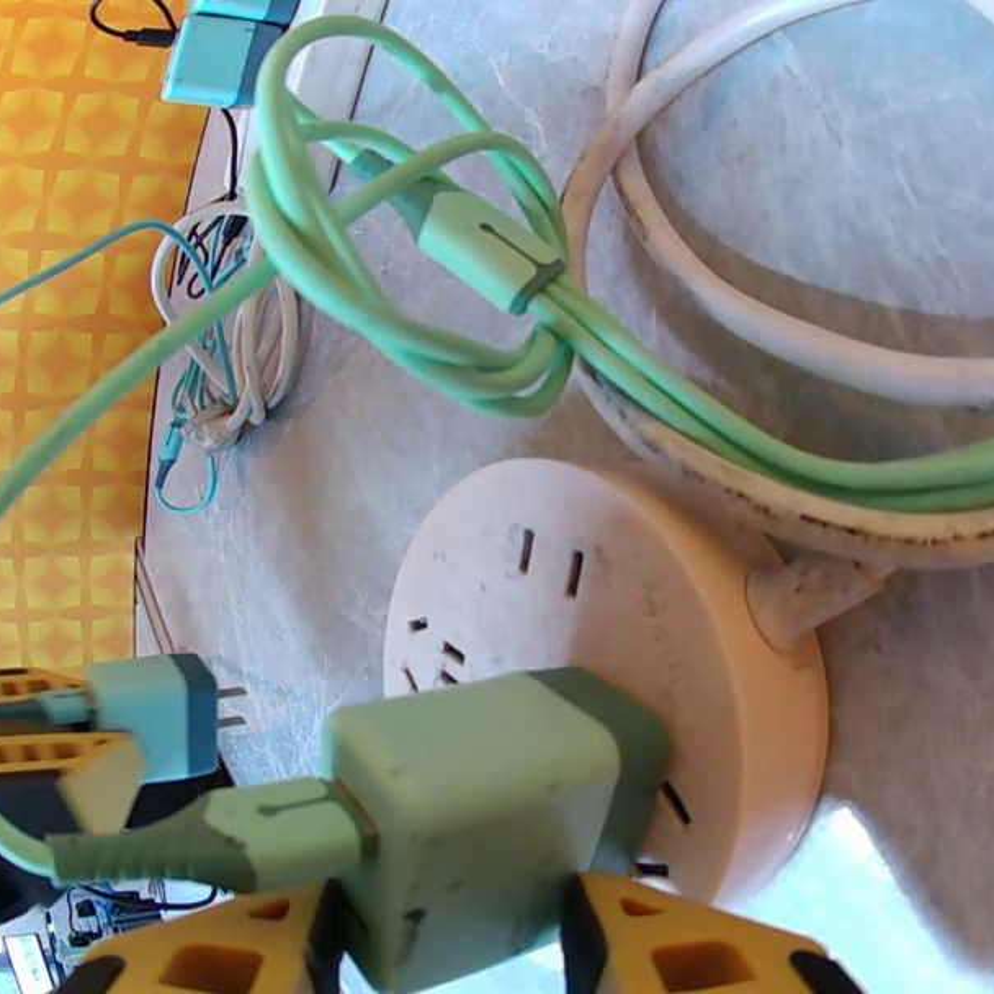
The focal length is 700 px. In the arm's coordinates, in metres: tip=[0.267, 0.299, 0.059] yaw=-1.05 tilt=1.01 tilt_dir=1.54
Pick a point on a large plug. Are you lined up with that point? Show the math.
Large plug: at (484, 801)
Going straight down, the gripper lands at: (471, 877)
Error right in the picture ~ 0.010 m
Error up in the picture ~ 0.018 m
Picture right, in the arm's axes = (cos(yaw), sin(yaw)) = (cos(-1.05), sin(-1.05)) = (0.498, -0.867)
Picture up, in the arm's axes = (-sin(yaw), cos(yaw)) = (0.867, 0.498)
Move = error right * picture right + error up * picture up = 0.010 * (0.498, -0.867) + 0.018 * (0.867, 0.498) = (0.021, 0.000) m
Goal = tip + move = (0.267, 0.299) + (0.021, 0.000) = (0.288, 0.299) m
Distance to move = sqrt(0.021**2 + 0.000**2) = 0.021 m
Lined up (within 0.02 m)? 0.021 >= 0.02, so no
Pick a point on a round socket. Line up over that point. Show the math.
Round socket: at (514, 607)
Going straight down, the gripper lands at: (471, 877)
Error right in the picture ~ -0.024 m, ignoring height (the point only appears right of the landing spot because of the viewpoint)
Error up in the picture ~ 0.036 m
Picture right, in the arm's axes = (cos(yaw), sin(yaw)) = (cos(-1.05), sin(-1.05)) = (0.498, -0.867)
Picture up, in the arm's axes = (-sin(yaw), cos(yaw)) = (0.867, 0.498)
Move = error right * picture right + error up * picture up = -0.024 * (0.498, -0.867) + 0.036 * (0.867, 0.498) = (0.019, 0.039) m
Goal = tip + move = (0.267, 0.299) + (0.019, 0.039) = (0.286, 0.338) m
Distance to move = sqrt(0.019**2 + 0.039**2) = 0.043 m
Already lined up (within 0.02 m)? 0.043 >= 0.02, so no
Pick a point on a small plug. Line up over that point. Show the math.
Small plug: at (157, 715)
Going straight down, the gripper lands at: (471, 877)
Error right in the picture ~ -0.167 m
Error up in the picture ~ -0.015 m, ignoring height (the point only appears above the landing spot because of the viewpoint)
Picture right, in the arm's axes = (cos(yaw), sin(yaw)) = (cos(-1.05), sin(-1.05)) = (0.498, -0.867)
Picture up, in the arm's axes = (-sin(yaw), cos(yaw)) = (0.867, 0.498)
Move = error right * picture right + error up * picture up = -0.167 * (0.498, -0.867) + (-0.015) * (0.867, 0.498) = (-0.096, 0.137) m
Goal = tip + move = (0.267, 0.299) + (-0.096, 0.137) = (0.171, 0.436) m
Distance to move = sqrt((-0.096)**2 + 0.137**2) = 0.167 m
Already lined up (within 0.02 m)? 0.167 >= 0.02, so no
